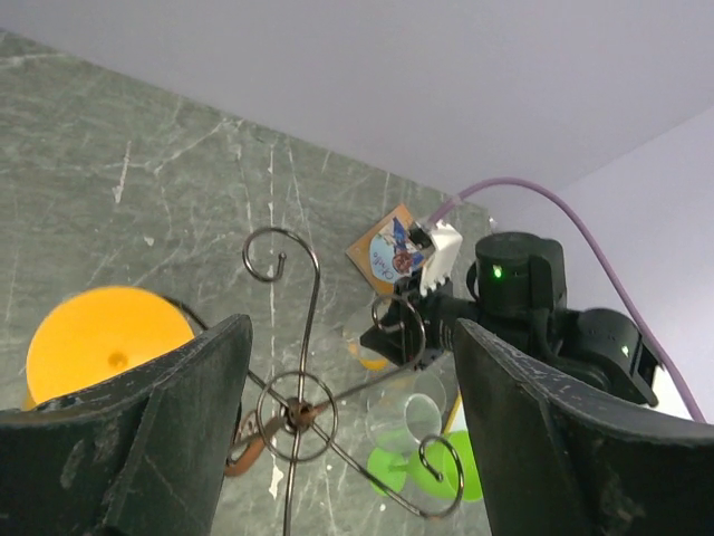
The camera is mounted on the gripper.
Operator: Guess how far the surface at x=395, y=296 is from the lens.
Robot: 451 mm.
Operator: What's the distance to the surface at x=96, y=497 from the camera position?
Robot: 65 mm.
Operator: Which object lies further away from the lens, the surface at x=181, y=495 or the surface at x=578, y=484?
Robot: The surface at x=181, y=495.
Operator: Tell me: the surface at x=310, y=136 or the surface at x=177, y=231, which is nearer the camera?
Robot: The surface at x=177, y=231.
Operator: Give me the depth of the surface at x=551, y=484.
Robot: 79 mm.
